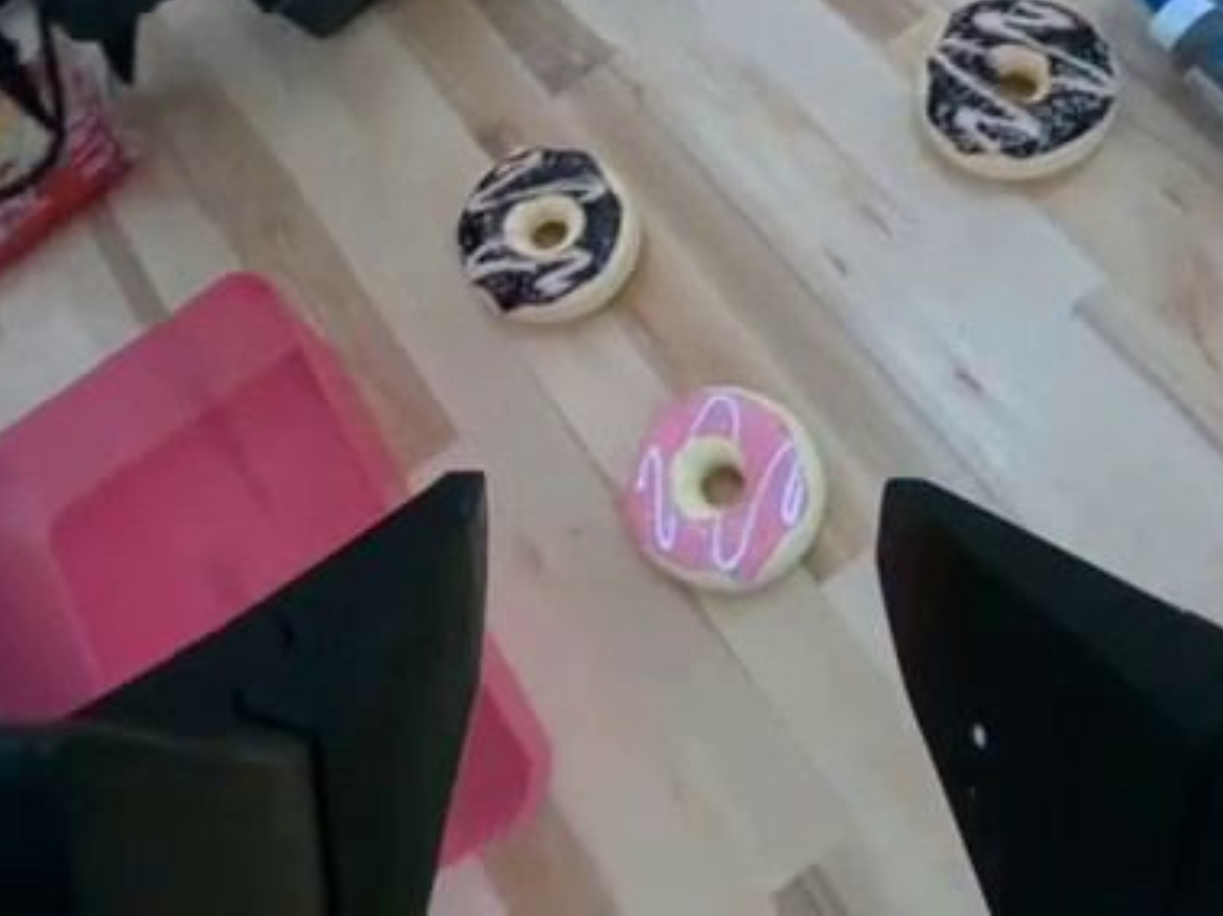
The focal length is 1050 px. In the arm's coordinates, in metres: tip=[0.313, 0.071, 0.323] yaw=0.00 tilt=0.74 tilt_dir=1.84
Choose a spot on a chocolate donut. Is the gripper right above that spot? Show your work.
Chocolate donut: at (546, 220)
Where the gripper would land: (816, 667)
Offset right in the picture ≈ -0.106 m
Offset up in the picture ≈ 0.194 m
Picture right, in the arm's axes = (cos(yaw), sin(yaw)) = (cos(0.00), sin(0.00)) = (1.000, 0.000)
Picture up, in the arm's axes = (-sin(yaw), cos(yaw)) = (0.000, 1.000)
Move = offset right · picture right + offset up · picture up = -0.106 · (1.000, 0.000) + 0.194 · (0.000, 1.000) = (-0.106, 0.194) m
Target = tip + move = (0.313, 0.071) + (-0.106, 0.194) = (0.207, 0.265) m
Length of the move = √((-0.106)² + 0.194²) = 0.221 m
Lined up (within 0.02 m)? 0.221 ≥ 0.02, so no
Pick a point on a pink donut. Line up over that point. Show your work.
Pink donut: at (727, 540)
Where the gripper would land: (816, 667)
Offset right in the picture ≈ -0.030 m
Offset up in the picture ≈ 0.047 m
Picture right, in the arm's axes = (cos(yaw), sin(yaw)) = (cos(0.00), sin(0.00)) = (1.000, 0.000)
Picture up, in the arm's axes = (-sin(yaw), cos(yaw)) = (0.000, 1.000)
Move = offset right · picture right + offset up · picture up = -0.030 · (1.000, 0.000) + 0.047 · (0.000, 1.000) = (-0.030, 0.047) m
Target = tip + move = (0.313, 0.071) + (-0.030, 0.047) = (0.283, 0.118) m
Length of the move = √((-0.030)² + 0.047²) = 0.056 m
Lined up to begin with (within 0.02 m)? 0.056 ≥ 0.02, so no
